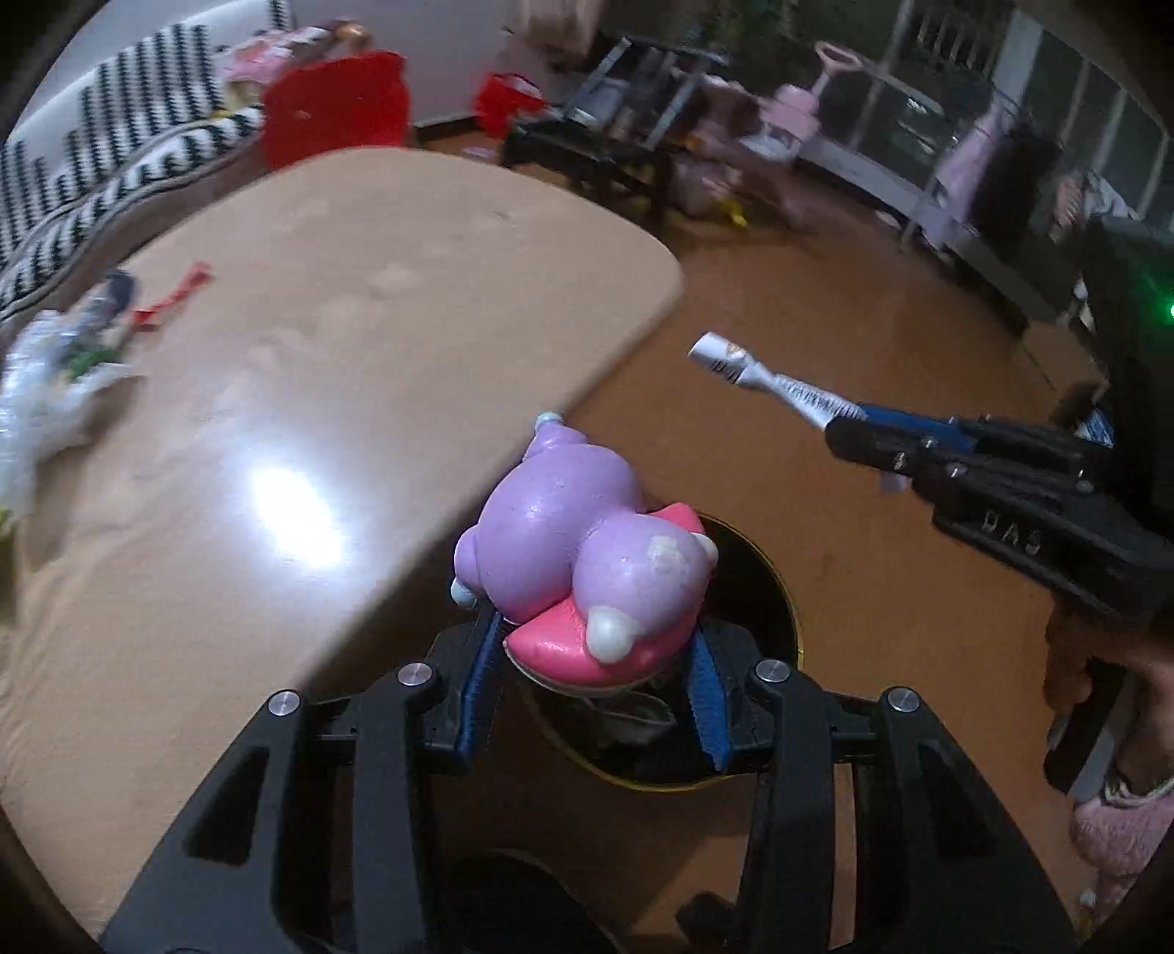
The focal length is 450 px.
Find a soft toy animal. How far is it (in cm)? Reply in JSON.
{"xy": [564, 528], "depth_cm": 9.3}
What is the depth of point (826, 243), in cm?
155.1
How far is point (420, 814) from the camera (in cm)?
4.6
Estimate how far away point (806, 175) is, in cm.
226.4
